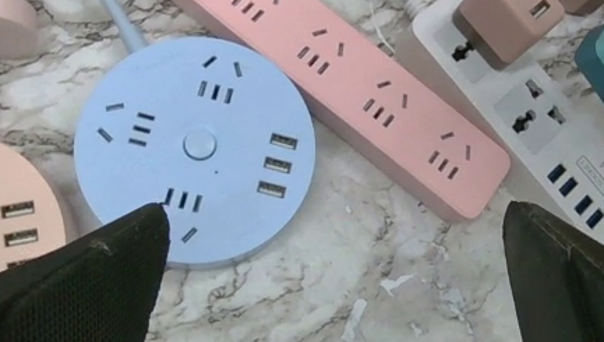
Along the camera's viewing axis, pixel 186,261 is 27.1 centimeters out.
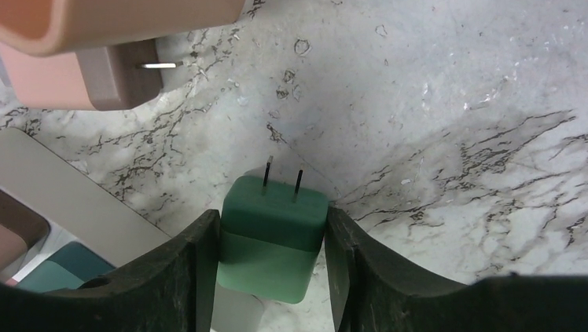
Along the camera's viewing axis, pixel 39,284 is 11.9 centimeters out.
